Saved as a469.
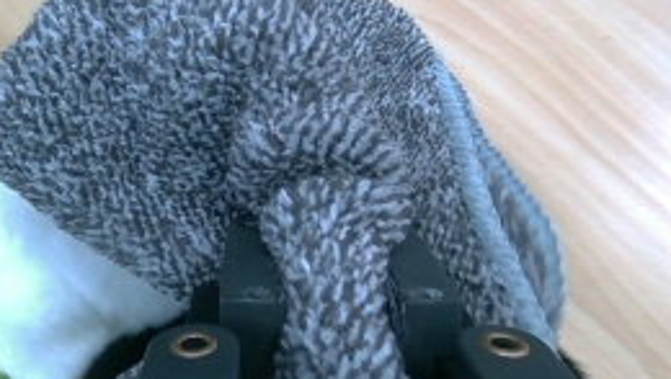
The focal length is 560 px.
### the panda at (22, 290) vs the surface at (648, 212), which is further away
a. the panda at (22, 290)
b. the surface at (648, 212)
b. the surface at (648, 212)

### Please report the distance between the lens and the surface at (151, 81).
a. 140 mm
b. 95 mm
b. 95 mm

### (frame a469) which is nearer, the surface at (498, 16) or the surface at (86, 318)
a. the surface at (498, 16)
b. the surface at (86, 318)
b. the surface at (86, 318)

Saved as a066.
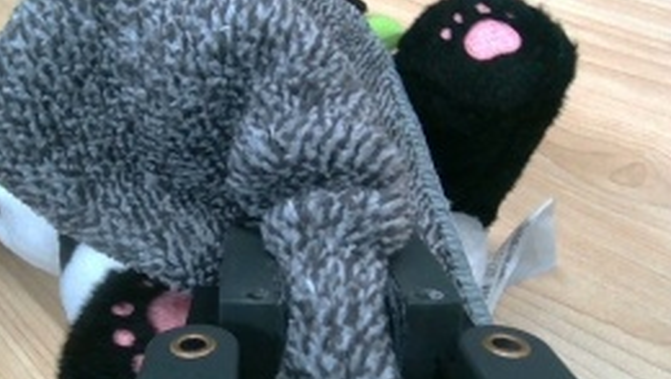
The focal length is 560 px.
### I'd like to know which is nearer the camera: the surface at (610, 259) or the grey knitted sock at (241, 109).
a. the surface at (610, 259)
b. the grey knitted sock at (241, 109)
b. the grey knitted sock at (241, 109)

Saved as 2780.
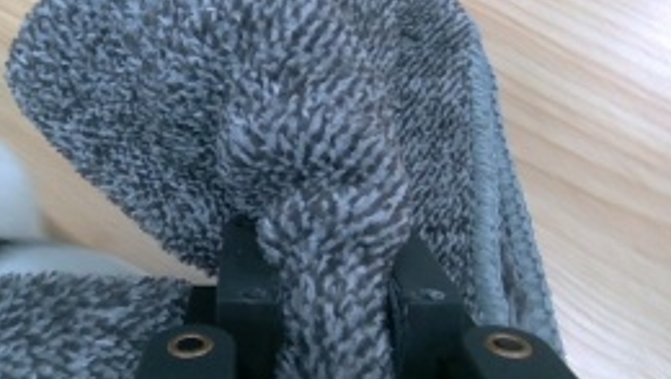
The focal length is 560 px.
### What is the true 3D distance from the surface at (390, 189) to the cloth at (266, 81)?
24 mm

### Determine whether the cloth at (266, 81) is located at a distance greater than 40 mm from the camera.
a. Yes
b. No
a. Yes

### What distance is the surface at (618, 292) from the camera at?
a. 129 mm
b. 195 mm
b. 195 mm

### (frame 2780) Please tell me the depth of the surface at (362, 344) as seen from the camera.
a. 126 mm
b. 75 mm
b. 75 mm

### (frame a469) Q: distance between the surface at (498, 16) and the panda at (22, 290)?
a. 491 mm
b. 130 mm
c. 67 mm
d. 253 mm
d. 253 mm

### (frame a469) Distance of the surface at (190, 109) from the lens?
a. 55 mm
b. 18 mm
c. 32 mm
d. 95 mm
d. 95 mm

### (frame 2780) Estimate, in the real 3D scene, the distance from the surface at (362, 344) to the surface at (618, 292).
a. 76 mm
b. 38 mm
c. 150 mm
c. 150 mm

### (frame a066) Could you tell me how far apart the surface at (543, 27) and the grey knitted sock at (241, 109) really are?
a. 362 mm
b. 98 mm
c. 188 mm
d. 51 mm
b. 98 mm

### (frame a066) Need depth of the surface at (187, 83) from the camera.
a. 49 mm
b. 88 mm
b. 88 mm

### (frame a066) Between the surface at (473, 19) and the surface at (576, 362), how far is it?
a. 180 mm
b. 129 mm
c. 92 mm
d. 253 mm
b. 129 mm

